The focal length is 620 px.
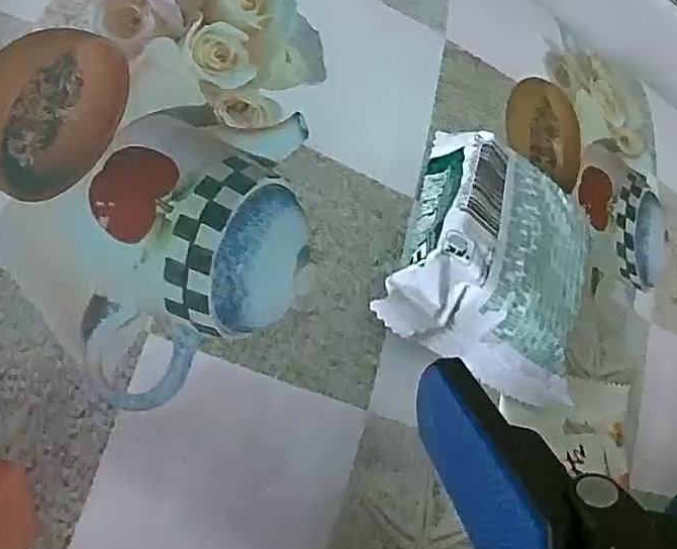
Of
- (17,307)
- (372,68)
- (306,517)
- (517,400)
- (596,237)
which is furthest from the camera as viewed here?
(596,237)

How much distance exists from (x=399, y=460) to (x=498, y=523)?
3.16 inches

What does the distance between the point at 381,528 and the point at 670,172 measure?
211 mm

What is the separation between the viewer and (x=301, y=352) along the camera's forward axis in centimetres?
16.2

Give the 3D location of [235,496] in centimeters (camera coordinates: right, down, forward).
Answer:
(-2.3, 5.5, 14.4)

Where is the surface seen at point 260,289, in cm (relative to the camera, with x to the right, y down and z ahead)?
(-2.0, 0.4, 16.1)

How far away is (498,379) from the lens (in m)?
0.167

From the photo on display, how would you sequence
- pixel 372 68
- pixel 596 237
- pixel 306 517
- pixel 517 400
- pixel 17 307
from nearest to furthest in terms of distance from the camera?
1. pixel 17 307
2. pixel 306 517
3. pixel 517 400
4. pixel 372 68
5. pixel 596 237

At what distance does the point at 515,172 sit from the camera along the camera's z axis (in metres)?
0.179

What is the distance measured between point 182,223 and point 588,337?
5.85 inches

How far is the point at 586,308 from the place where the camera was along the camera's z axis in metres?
0.216

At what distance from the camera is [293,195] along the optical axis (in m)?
0.172

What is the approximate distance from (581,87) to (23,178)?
22.0 cm

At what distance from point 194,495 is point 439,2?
0.617ft

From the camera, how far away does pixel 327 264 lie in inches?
6.75

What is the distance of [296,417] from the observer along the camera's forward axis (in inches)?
6.18

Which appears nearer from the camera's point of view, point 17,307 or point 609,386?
point 17,307

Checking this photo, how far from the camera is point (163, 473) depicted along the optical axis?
13.8 centimetres

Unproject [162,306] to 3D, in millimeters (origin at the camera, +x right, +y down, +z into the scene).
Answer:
(-43, 8, 148)

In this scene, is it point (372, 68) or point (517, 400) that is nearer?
point (517, 400)

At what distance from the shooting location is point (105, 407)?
135 mm

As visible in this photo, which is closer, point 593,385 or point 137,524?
point 137,524

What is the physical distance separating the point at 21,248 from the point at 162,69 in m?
0.065
